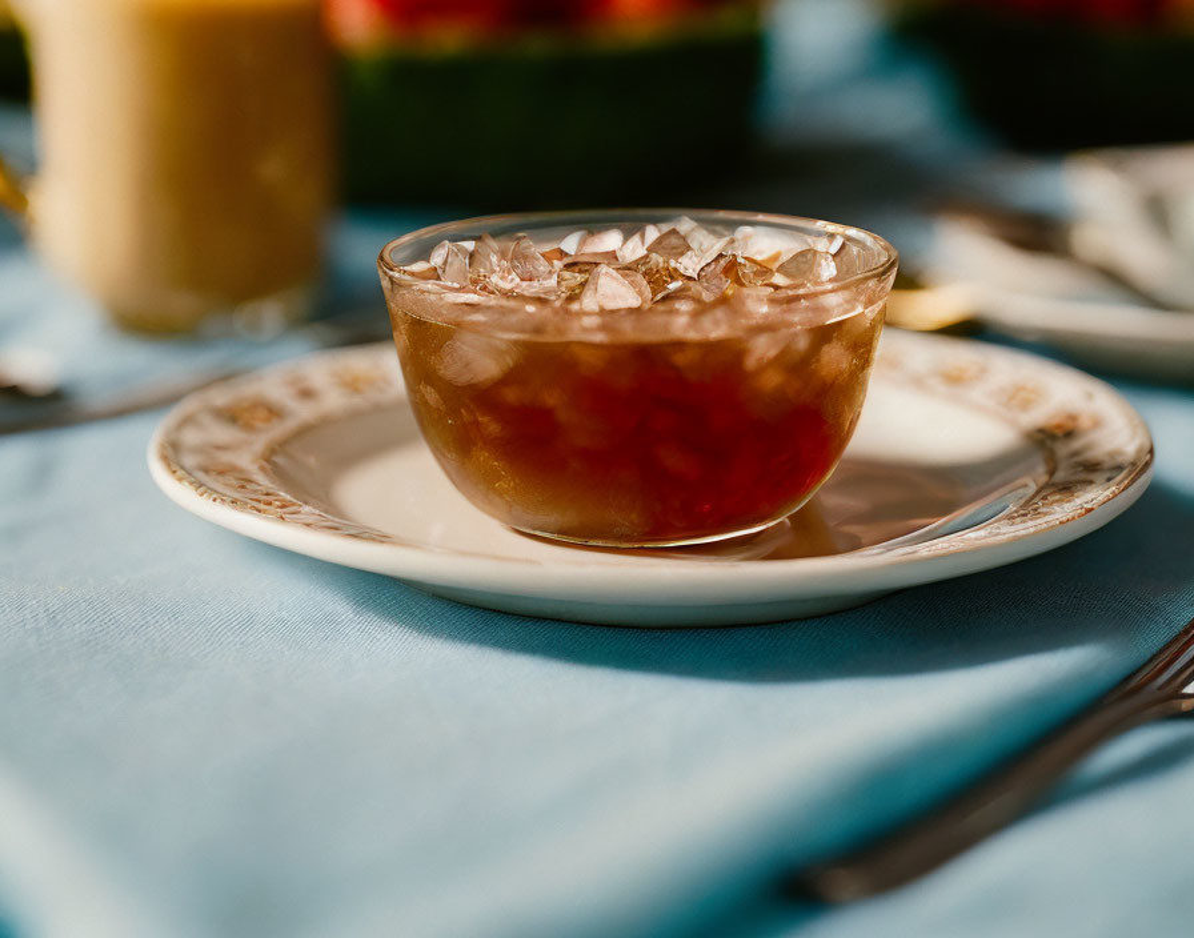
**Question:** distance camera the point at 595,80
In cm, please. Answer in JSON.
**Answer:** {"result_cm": 62.5}

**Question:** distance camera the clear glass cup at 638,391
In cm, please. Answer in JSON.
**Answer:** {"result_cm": 33.9}

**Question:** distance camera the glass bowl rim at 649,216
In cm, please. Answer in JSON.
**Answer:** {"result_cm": 42.0}

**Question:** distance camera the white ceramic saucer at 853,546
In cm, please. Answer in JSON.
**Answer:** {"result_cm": 35.8}

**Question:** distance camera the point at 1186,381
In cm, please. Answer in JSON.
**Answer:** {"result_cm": 46.5}

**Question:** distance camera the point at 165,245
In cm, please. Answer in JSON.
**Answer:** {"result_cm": 52.3}

